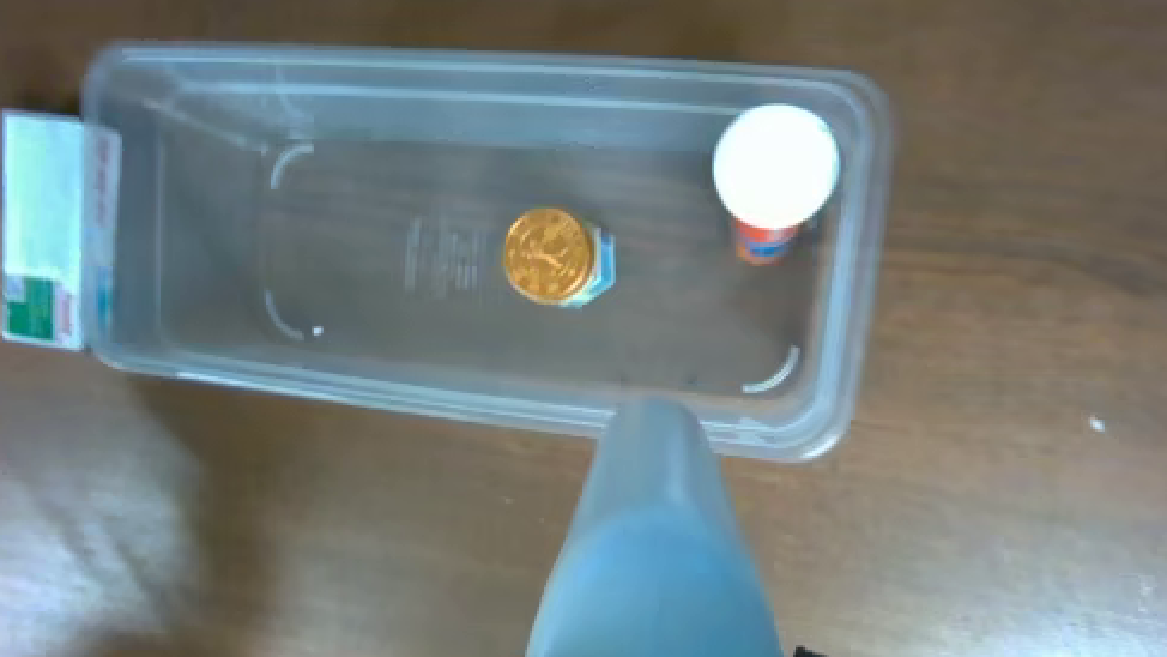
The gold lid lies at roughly thirty-three centimetres from the camera.
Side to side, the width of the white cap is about four centimetres.
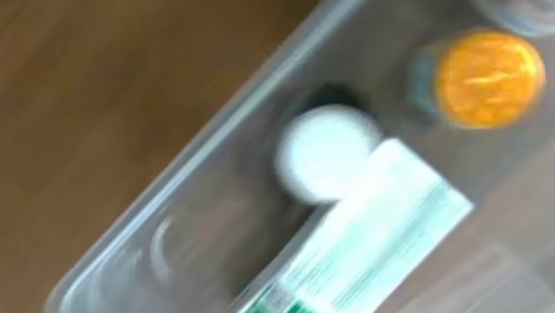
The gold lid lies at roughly twenty-five centimetres from the camera.
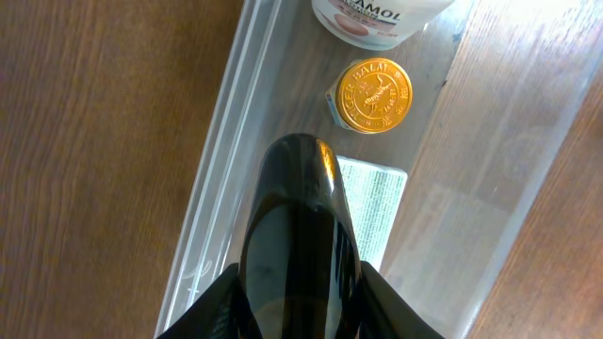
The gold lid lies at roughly sixteen centimetres from the camera.
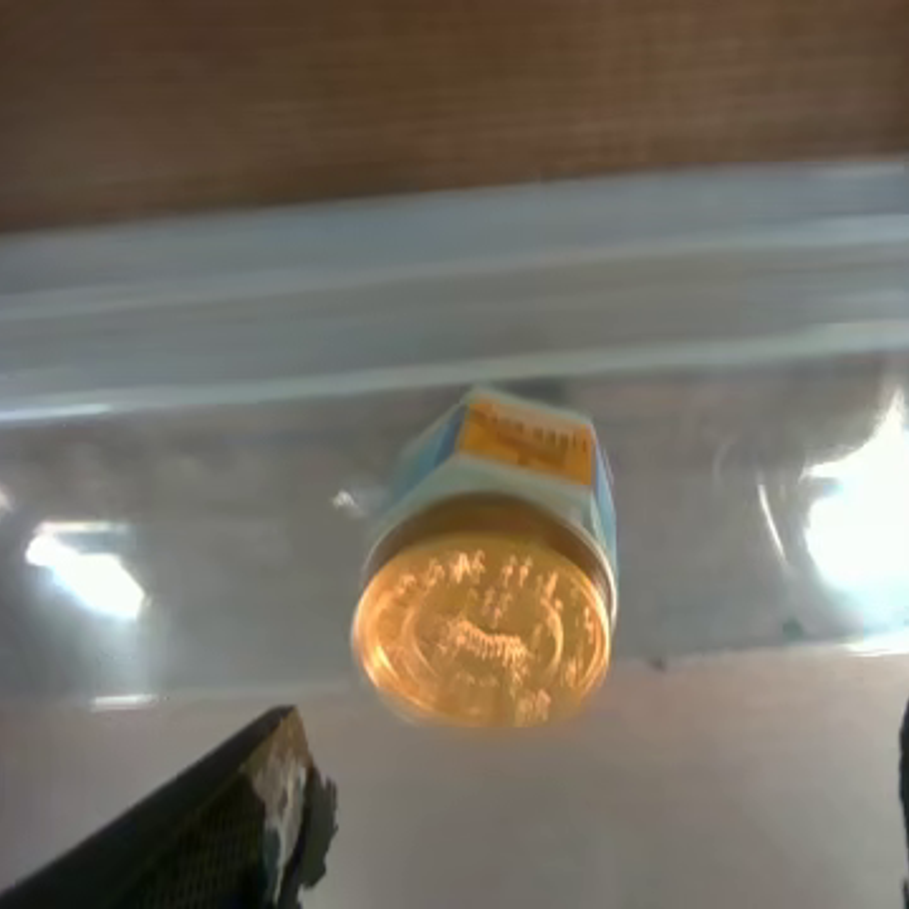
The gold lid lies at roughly twelve centimetres from the camera.
